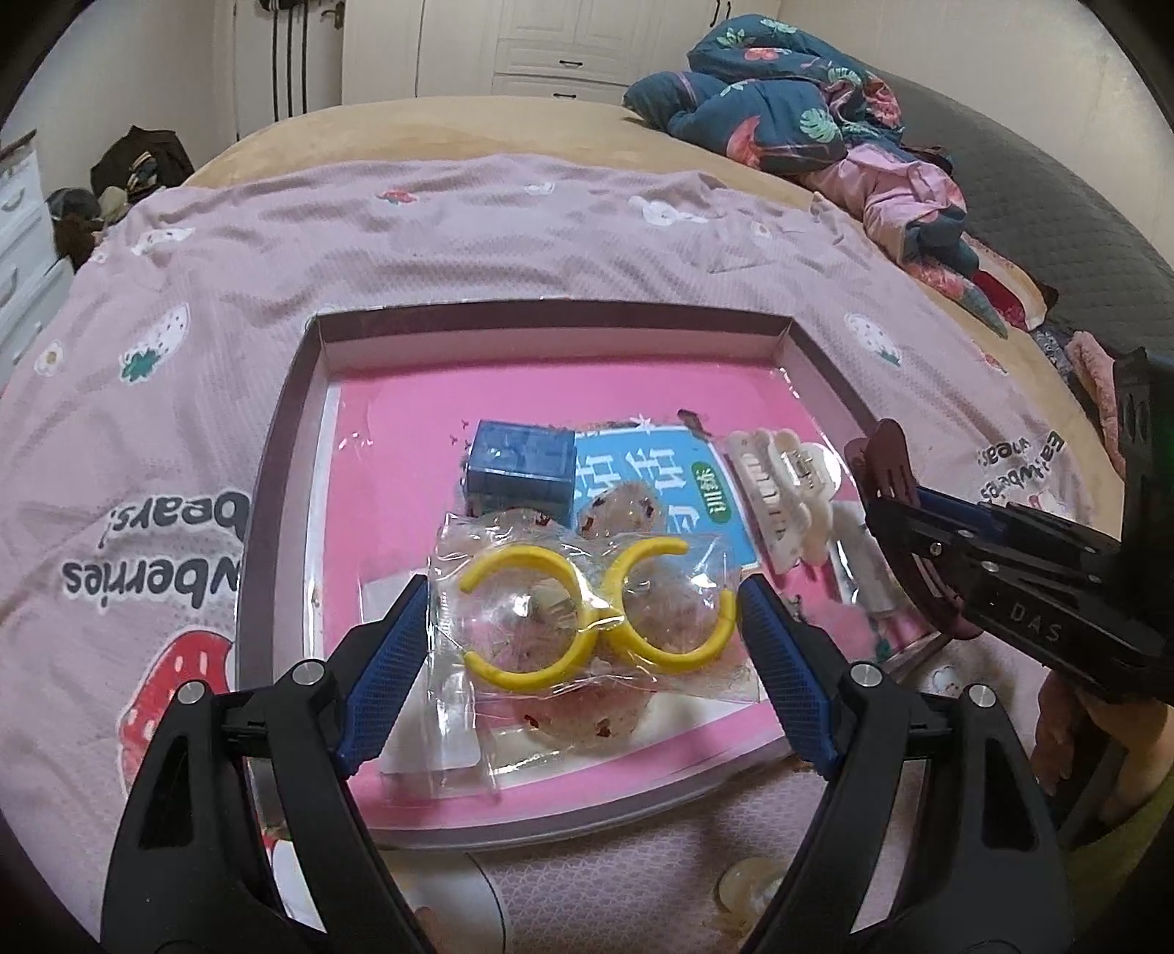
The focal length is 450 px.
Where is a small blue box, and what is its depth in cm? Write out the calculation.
Location: (521, 467)
Edges: (463, 466), (575, 478)
Size in pixels = √((575 - 463)² + (478 - 466)²) = 113 px
Physical size ≈ 4.4 cm
Distance from the camera = focal length · physical size / size in pixels = 450 · 4.4 / 113 = 17.5 cm
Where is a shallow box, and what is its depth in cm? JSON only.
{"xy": [287, 412], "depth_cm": 16.1}
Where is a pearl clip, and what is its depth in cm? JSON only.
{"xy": [783, 499], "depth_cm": 19.0}
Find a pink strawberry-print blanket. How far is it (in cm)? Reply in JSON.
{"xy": [514, 219], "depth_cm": 34.4}
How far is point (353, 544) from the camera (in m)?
0.165
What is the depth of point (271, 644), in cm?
11.5
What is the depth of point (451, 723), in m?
0.116
